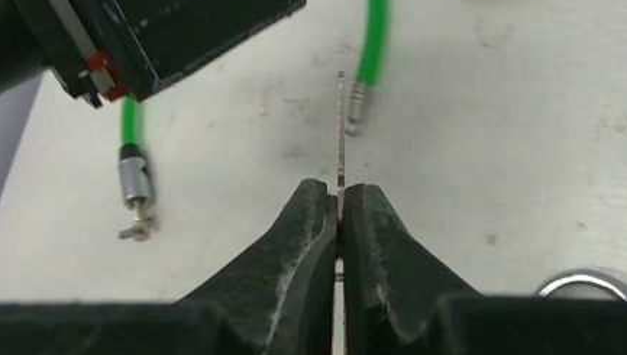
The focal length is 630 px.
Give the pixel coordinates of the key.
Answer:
(341,131)

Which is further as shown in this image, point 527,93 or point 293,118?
point 293,118

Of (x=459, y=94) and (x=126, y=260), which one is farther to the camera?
(x=126, y=260)

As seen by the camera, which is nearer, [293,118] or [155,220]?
[293,118]

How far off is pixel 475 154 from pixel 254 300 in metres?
0.26

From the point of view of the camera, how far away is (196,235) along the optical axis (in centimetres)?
46.8

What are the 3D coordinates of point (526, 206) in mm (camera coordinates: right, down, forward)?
(101, 14, 294)

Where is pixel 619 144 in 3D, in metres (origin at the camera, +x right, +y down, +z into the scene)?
(0.135, -0.015, 0.270)

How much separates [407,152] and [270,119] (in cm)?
12.6

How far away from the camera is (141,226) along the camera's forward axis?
508 millimetres

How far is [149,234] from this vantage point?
1.675 ft

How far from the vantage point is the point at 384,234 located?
106 mm

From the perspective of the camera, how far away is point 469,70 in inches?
13.19

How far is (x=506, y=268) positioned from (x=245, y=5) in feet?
0.55

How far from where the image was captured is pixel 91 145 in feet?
2.04

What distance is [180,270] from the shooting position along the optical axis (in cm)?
47.0

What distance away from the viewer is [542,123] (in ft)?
0.98

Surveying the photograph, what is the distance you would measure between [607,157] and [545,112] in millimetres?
39
